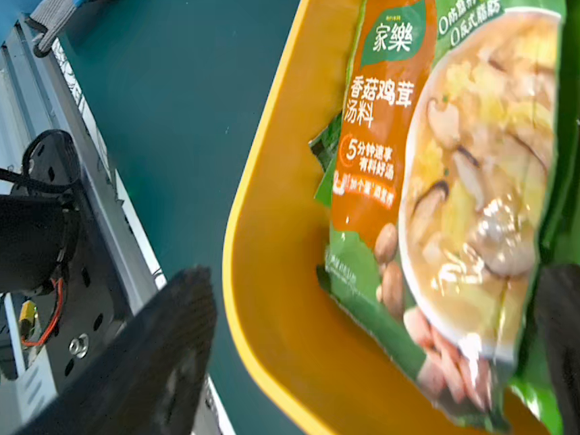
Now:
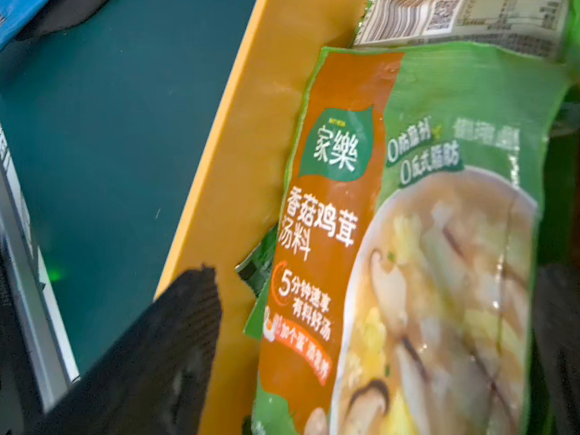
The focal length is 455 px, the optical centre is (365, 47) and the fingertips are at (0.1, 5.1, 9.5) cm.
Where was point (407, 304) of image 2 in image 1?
[460, 125]
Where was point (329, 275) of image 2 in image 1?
[390, 133]
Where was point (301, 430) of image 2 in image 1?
[372, 244]
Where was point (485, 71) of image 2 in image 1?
out of view
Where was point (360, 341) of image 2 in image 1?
[420, 166]
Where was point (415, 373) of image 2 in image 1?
[469, 164]
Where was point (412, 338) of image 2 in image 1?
[465, 145]
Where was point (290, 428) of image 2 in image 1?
[362, 248]
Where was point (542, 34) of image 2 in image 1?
out of view
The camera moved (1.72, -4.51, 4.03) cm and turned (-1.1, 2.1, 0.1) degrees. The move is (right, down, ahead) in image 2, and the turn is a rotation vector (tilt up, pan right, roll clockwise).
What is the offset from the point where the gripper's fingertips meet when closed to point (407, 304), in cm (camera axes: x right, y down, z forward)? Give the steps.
Match in image 1: (460, 125)
Lens distortion: small
Without the rotation = (460, 125) rotated by (1.1, -2.1, -0.1) degrees = (443, 115)
Parallax in y = 115 - 304 = -189 px
Pixels from centre = 115 - 47 = 68 px
Depth = (focal length * move down - pixels from centre * move ahead) / parallax = (455 * (-4.51) - 68 * 4.03) / (-189) = (-2052.05 - 274.04) / (-189) = -2326.09 / (-189) = 12.3 cm
Right of the camera ≈ 1.2 cm
Down from the camera ≈ 6.5 cm
From the fingertips = (right, down, depth) - fingertips = (1.2, 6.5, 12.3) - (0.1, 5.1, 9.5) = (1.1, 1.4, 2.8) cm
Between the fingers? no
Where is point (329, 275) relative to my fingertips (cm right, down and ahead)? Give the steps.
Match in image 1: (390, 133)
Lens distortion: small
Without the rotation = (390, 133) rotated by (1.1, -2.1, -0.1) degrees = (373, 124)
Parallax in y = 124 - 275 = -151 px
Pixels from centre = 124 - 47 = 77 px
Depth = (focal length * move down - pixels from centre * move ahead) / parallax = (455 * (-4.51) - 77 * 4.03) / (-151) = (-2052.05 - 310.31) / (-151) = -2362.36 / (-151) = 15.6 cm
Right of the camera ≈ -1.2 cm
Down from the camera ≈ 7.3 cm
From the fingertips = (right, down, depth) - fingertips = (-1.2, 7.3, 15.6) - (0.1, 5.1, 9.5) = (-1.3, 2.2, 6.1) cm
Between the fingers? no
